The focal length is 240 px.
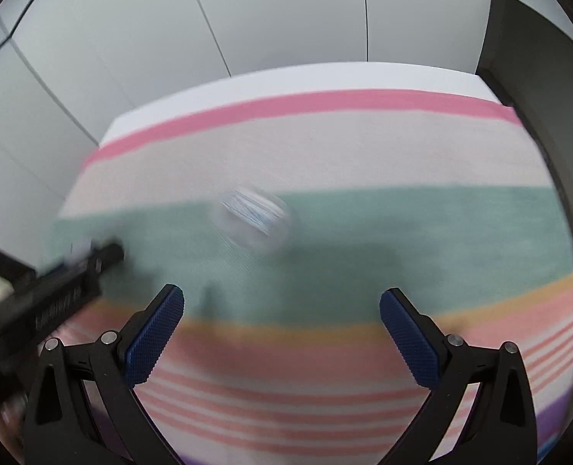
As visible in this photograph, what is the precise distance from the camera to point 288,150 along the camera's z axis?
16.6 cm

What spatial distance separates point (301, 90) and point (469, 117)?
0.164 meters

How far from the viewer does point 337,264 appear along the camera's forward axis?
12.8cm

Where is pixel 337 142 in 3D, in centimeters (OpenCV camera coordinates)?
(3.8, -6.5, 16.1)

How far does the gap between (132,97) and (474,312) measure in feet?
3.673

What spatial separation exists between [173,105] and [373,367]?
314 millimetres

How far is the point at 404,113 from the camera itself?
0.162 m

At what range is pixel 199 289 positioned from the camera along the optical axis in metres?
0.136

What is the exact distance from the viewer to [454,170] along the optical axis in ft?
0.442

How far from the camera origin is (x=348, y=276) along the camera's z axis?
0.408ft

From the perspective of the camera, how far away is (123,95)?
677 millimetres

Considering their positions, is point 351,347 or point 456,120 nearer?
point 351,347

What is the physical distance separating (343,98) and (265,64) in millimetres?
623

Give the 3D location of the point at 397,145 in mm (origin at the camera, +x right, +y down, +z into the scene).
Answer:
(82, -62, 151)

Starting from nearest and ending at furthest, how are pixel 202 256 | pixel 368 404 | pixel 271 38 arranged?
pixel 368 404
pixel 202 256
pixel 271 38

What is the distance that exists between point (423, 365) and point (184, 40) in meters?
0.872

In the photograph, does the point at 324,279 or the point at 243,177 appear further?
the point at 243,177

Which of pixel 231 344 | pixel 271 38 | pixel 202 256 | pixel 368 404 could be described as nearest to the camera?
pixel 368 404

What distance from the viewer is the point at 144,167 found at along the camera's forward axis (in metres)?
0.194

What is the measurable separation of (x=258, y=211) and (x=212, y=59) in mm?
753

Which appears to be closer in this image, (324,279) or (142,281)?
(324,279)

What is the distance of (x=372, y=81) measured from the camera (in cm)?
18.4

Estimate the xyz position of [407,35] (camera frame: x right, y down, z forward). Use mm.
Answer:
(374, -586, 453)
